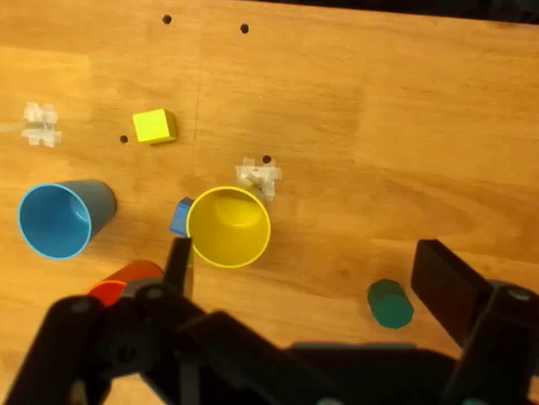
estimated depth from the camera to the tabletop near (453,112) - 39.5 cm.
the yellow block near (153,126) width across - 4.3 cm.
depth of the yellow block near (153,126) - 41.9 cm.
